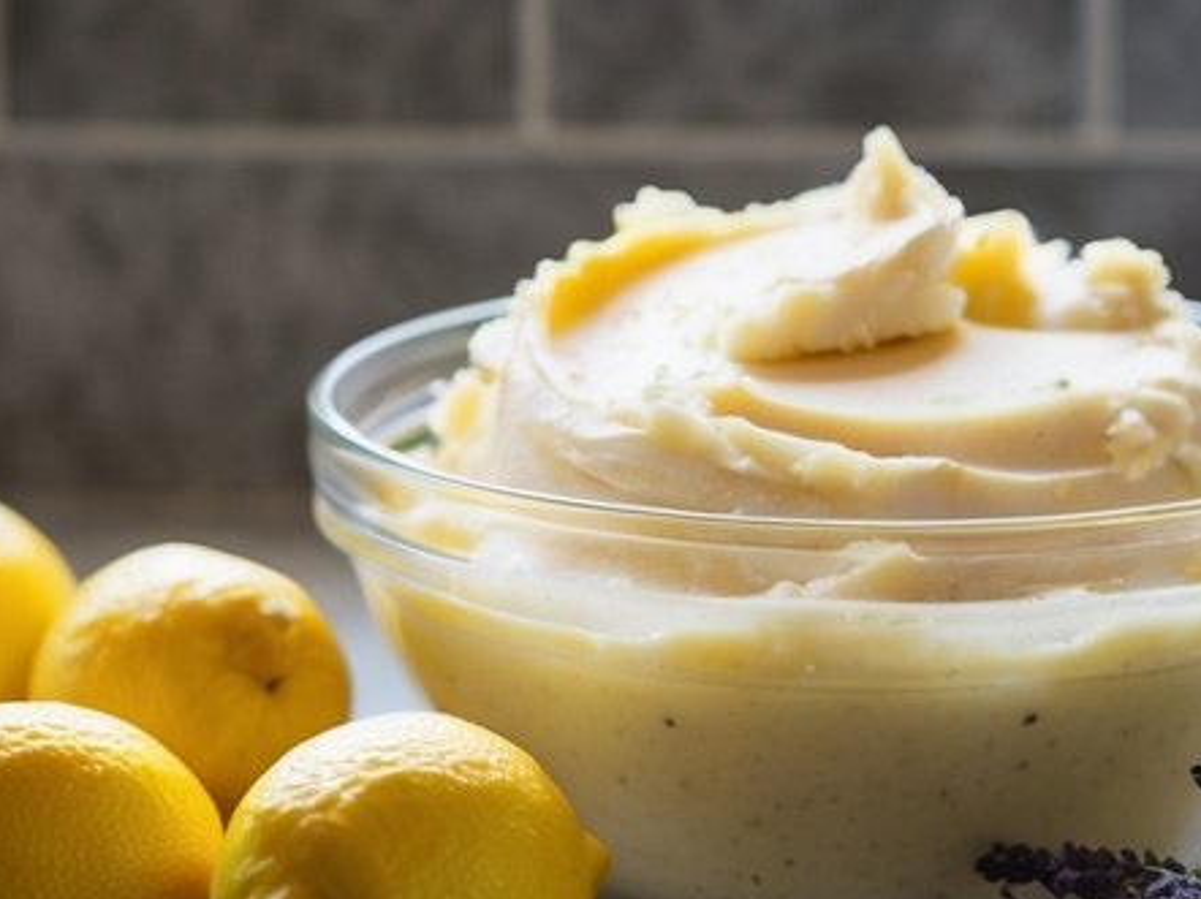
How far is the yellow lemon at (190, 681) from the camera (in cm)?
103.6
